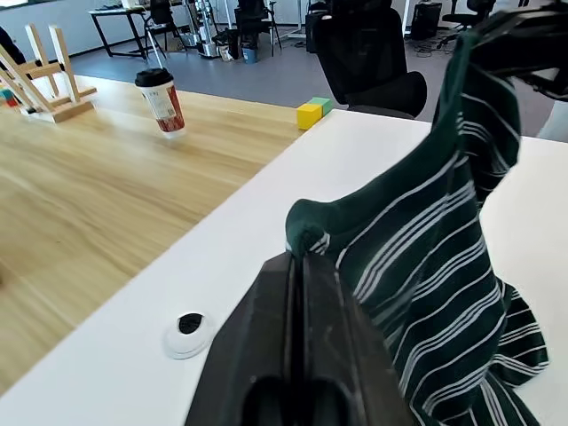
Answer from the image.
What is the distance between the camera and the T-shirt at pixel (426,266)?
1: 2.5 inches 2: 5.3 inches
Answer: 2
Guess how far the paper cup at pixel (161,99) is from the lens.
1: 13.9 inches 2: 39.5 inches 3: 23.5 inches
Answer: 3
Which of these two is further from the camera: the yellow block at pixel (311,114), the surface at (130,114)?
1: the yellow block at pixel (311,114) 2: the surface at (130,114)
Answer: 2
